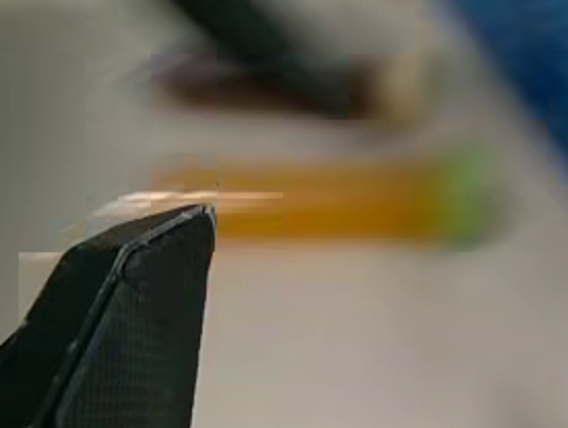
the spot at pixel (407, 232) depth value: 0.259 m
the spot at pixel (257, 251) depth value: 0.266 m
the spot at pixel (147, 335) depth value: 0.082 m
